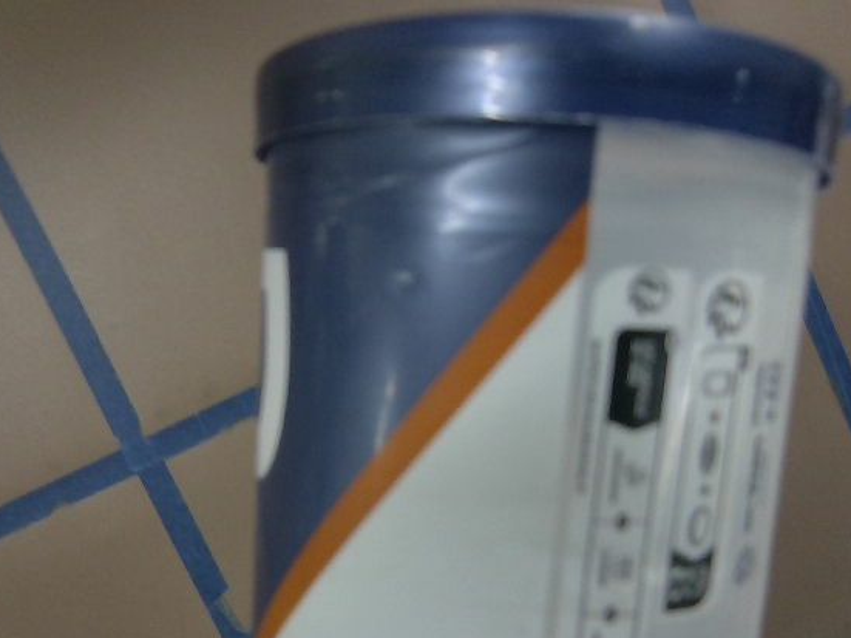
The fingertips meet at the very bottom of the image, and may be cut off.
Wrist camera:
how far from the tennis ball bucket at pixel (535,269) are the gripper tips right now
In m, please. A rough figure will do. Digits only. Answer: 0.11
